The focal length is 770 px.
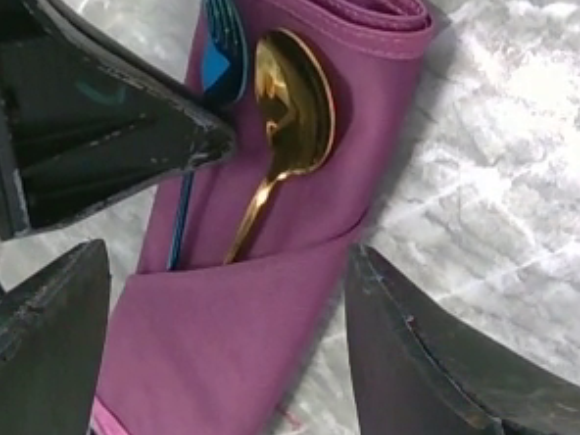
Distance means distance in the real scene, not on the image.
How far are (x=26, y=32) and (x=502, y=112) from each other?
0.14m

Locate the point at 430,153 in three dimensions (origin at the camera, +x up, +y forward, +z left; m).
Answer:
(0.020, 0.236, -0.042)

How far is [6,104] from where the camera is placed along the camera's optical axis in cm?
21.5

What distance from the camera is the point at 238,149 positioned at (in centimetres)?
27.3

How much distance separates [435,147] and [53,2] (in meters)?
0.12

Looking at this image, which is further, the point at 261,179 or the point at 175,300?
the point at 175,300

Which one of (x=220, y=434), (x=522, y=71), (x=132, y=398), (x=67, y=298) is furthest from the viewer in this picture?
(x=132, y=398)

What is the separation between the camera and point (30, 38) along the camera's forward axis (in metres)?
0.21

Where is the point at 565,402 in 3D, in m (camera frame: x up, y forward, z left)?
(-0.018, 0.078, -0.027)

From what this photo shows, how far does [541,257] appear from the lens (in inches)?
8.64

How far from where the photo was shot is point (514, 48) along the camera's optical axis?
8.29 inches

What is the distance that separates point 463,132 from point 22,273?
29.2cm

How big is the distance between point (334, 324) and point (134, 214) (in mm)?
115

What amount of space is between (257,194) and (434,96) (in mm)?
71

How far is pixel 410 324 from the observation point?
103 mm

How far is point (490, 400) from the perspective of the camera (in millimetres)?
78

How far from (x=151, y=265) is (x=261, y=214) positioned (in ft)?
0.23

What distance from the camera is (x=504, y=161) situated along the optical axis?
0.22 m

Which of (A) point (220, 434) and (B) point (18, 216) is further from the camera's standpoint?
(A) point (220, 434)

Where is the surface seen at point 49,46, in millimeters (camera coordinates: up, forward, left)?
(49, 216, 69)

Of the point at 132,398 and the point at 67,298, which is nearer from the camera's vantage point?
the point at 67,298

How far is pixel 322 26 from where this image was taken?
21.9 centimetres

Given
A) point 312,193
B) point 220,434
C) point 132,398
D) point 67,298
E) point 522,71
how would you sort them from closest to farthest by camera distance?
1. point 67,298
2. point 522,71
3. point 312,193
4. point 220,434
5. point 132,398
